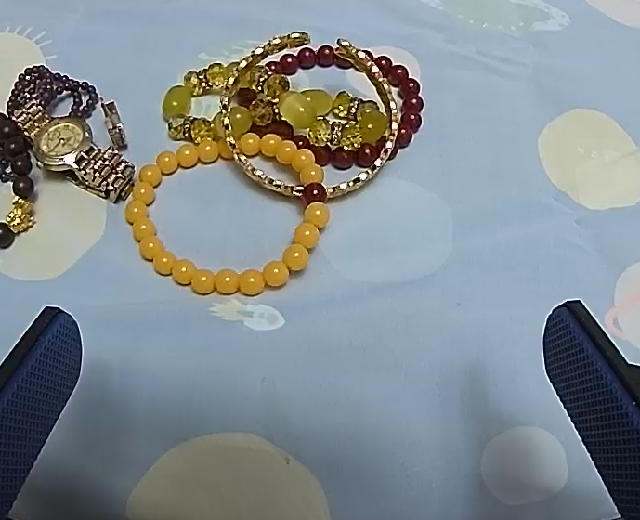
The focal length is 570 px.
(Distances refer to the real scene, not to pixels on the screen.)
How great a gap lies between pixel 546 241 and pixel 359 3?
5.22 inches

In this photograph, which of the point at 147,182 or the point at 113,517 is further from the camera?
the point at 147,182

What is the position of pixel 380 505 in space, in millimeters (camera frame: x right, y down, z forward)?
(15, 64, 140)

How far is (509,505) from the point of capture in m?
0.139

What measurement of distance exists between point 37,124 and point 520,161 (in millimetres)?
174

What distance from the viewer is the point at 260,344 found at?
0.529 ft

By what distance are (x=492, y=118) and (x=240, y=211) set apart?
99mm

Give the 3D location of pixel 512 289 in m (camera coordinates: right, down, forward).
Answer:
(0.058, 0.010, 0.169)

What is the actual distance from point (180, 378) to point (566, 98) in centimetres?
17.4

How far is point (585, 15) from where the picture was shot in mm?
233

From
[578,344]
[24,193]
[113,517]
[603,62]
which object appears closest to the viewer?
[578,344]

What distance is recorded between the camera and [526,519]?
13.7 centimetres

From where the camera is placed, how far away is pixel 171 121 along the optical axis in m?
0.197

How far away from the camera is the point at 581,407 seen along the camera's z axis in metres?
0.099

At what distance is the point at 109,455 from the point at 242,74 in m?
0.135

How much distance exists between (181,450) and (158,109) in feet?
0.407

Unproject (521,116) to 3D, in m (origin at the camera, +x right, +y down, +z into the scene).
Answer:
(0.076, -0.052, 0.203)

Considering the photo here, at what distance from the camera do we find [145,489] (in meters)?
0.140

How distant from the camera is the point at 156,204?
0.183 metres

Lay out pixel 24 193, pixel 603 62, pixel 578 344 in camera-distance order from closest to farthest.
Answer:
pixel 578 344, pixel 24 193, pixel 603 62

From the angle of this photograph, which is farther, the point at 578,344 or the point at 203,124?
the point at 203,124

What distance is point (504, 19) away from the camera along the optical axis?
0.229 metres

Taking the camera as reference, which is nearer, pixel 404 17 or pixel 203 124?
pixel 203 124
